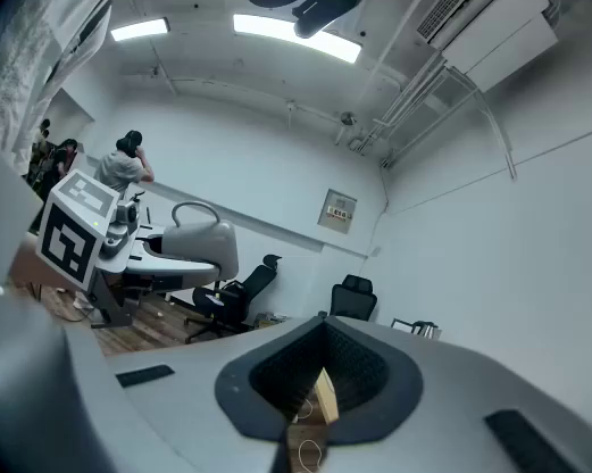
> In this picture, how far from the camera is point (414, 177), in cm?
Around 177.1 cm.
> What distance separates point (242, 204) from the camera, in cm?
Around 226.1 cm.
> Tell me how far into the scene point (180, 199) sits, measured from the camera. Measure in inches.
Around 88.9 in.
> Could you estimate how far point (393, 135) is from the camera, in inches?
Around 74.7 in.
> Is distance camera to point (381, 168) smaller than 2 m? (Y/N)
N.
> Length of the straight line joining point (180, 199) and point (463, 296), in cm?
Around 329.3 cm.
